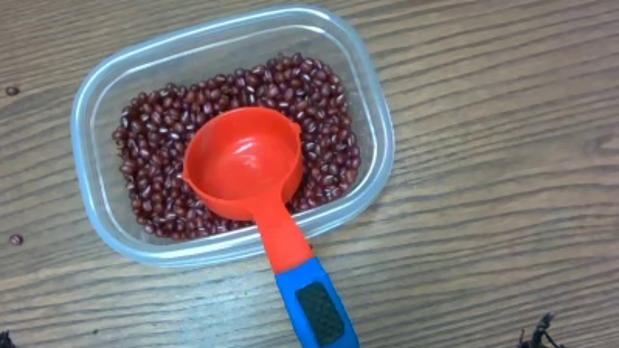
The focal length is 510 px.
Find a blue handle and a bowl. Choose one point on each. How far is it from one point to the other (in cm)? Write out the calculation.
Blue handle: at (320, 317), depth ≈ 21.1 cm
Bowl: at (199, 52), depth ≈ 27.1 cm
Gap across the image ≈ 13.9 cm
Depth gap = 27.1 − 21.1 = 6.0 cm
Total distance = √(gap across the image² + depth gap²) = √(13.9² + 6.0²) = 15.1 cm
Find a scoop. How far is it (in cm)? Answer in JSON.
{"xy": [244, 149], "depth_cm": 29.4}
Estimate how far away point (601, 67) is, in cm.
31.7
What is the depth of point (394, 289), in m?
0.304
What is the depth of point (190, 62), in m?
0.278
